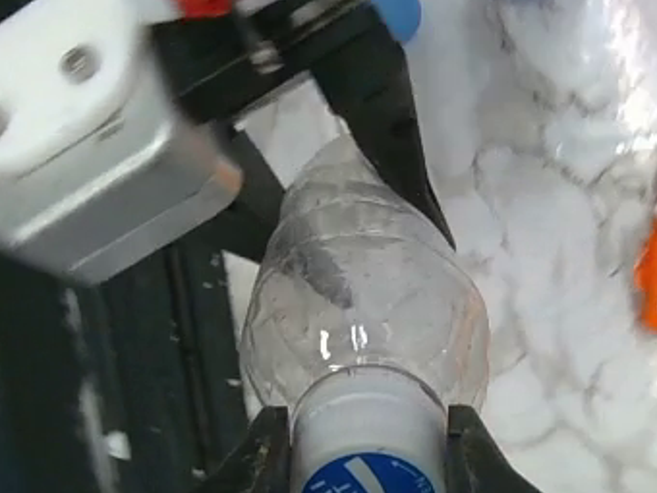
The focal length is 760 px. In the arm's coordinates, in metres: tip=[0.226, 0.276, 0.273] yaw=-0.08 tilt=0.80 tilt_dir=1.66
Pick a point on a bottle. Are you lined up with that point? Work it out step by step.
Bottle: pixel (366, 333)
Spot straight below the gripper: (376, 423)
Offset right in the picture ≈ -0.004 m
Offset up in the picture ≈ 0.017 m
Picture right, in the arm's axes = (cos(yaw), sin(yaw)) = (cos(-0.08), sin(-0.08)) = (0.997, -0.080)
Picture up, in the arm's axes = (-sin(yaw), cos(yaw)) = (0.080, 0.997)
Move = offset right * picture right + offset up * picture up = -0.004 * (0.997, -0.080) + 0.017 * (0.080, 0.997) = (-0.003, 0.017) m
New position = tip + move = (0.226, 0.276) + (-0.003, 0.017) = (0.223, 0.293) m
Length of the move = sqrt((-0.003)^2 + 0.017^2) = 0.017 m
Lined up (within 0.02 m)? 0.017 < 0.02, so yes
